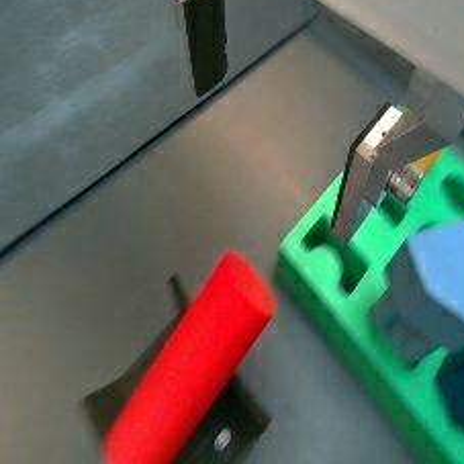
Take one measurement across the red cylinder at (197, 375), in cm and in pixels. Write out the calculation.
Physical size: about 4.8 cm
Endpoints: (162, 351), (220, 390)
Apparent size = sqrt((220 - 162)^2 + (390 - 351)^2) = 70 px
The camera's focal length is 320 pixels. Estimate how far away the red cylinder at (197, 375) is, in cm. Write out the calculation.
Depth = focal length * physical size / apparent size = 320 * 4.8 / 70 = 21.9 cm
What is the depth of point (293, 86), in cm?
48.9
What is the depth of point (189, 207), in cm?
39.0
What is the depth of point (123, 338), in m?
0.322
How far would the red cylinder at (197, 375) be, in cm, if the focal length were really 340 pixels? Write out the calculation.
Depth = focal length * physical size / apparent size = 340 * 4.8 / 70 = 23.3 cm
